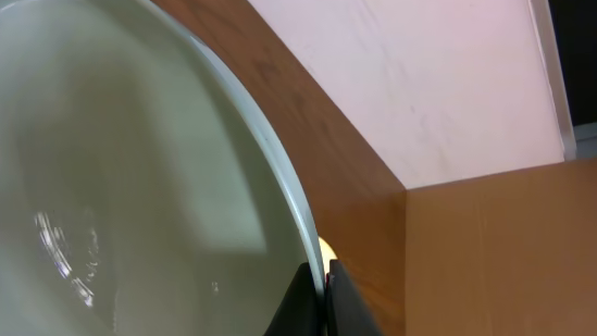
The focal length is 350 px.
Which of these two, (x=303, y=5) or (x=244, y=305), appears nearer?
(x=244, y=305)

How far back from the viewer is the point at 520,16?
50.0 cm

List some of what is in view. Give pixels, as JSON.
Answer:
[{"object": "pale plate", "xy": [131, 162]}]

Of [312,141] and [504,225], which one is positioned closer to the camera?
[312,141]

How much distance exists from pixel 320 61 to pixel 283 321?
607 mm

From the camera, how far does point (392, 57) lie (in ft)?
1.94

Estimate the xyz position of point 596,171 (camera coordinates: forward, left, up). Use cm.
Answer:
(67.7, -59.8, -0.7)

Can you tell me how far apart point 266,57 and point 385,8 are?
0.20 meters

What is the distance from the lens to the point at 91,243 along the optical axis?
0.14m

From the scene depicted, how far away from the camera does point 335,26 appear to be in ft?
1.83

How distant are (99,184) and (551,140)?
812mm

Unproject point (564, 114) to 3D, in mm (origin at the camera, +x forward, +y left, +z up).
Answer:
(631, -497, 99)

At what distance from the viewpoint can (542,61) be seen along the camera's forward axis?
1.809 ft

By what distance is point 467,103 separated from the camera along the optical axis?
64.9 cm

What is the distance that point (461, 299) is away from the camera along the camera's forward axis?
0.71 m

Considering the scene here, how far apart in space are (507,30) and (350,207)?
39.2 centimetres

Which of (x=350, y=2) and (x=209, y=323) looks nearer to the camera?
(x=209, y=323)

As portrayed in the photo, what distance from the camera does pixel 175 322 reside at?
0.437ft
